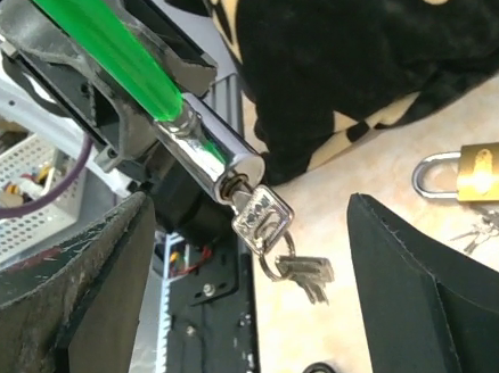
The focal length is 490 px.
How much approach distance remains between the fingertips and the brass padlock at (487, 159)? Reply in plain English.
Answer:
Still 212 mm.
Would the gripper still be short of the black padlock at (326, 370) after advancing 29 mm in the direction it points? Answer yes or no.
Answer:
Yes.
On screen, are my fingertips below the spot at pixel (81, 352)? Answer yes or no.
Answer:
No.
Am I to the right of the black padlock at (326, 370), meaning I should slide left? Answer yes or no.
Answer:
No.
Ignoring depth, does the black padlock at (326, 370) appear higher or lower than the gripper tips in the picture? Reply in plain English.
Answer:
In the picture, the black padlock at (326, 370) appears lower than the gripper tips.
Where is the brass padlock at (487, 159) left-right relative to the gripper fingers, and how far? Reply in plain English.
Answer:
Roughly 220 mm right.
